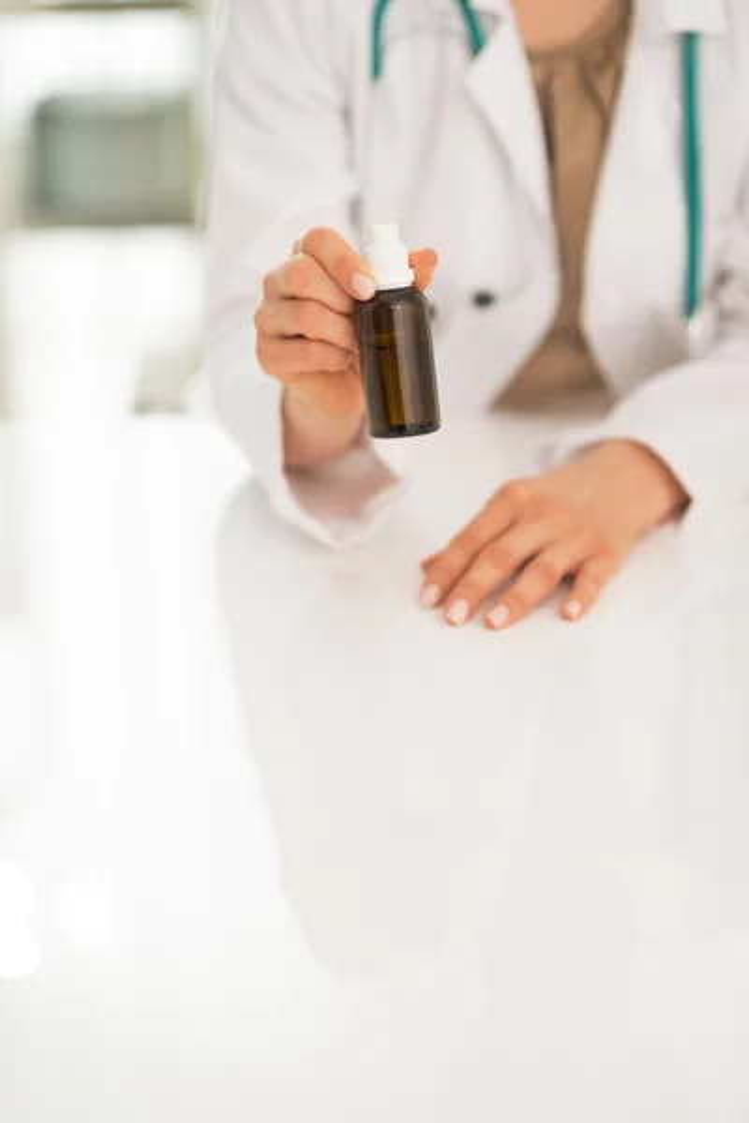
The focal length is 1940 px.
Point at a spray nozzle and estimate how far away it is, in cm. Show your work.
Location: (388, 257)
Opposite edges: (381, 225), (396, 287)
Apparent size = √((396 − 381)² + (287 − 225)²) = 64 px
Actual size ≈ 2.9 cm
Distance from the camera = focal length × actual size ÷ apparent size = 1940 × 2.9 ÷ 64 = 87.9 cm
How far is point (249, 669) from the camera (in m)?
0.929
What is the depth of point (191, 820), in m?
0.812
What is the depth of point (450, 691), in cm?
90.3
